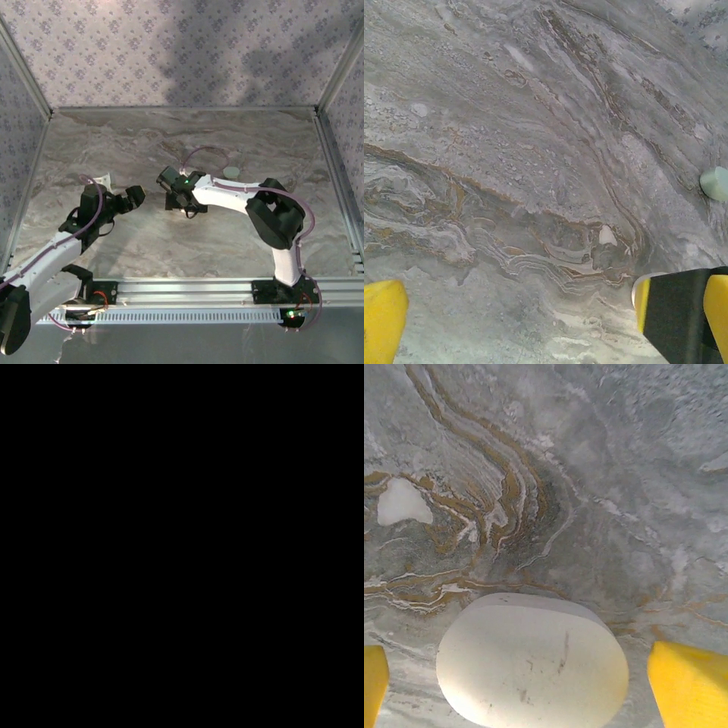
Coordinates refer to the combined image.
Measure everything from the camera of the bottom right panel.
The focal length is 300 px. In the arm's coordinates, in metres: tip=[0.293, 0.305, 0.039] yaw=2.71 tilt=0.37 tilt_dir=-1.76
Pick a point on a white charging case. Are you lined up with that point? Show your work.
White charging case: at (533, 667)
Spot straight below the gripper: (518, 658)
Offset right in the image ≈ 0.005 m
Offset up in the image ≈ 0.000 m
Image right, in the arm's axes = (cos(yaw), sin(yaw)) = (cos(2.71), sin(2.71)) = (-0.908, 0.418)
Image up, in the arm's axes = (-sin(yaw), cos(yaw)) = (-0.418, -0.908)
Move = offset right * image right + offset up * image up = 0.005 * (-0.908, 0.418) + 0.000 * (-0.418, -0.908) = (-0.005, 0.002) m
Goal = tip + move = (0.293, 0.305) + (-0.005, 0.002) = (0.288, 0.307) m
Length of the move = sqrt((-0.005)^2 + 0.002^2) = 0.005 m
Lined up (within 0.02 m)? 0.005 < 0.02, so yes
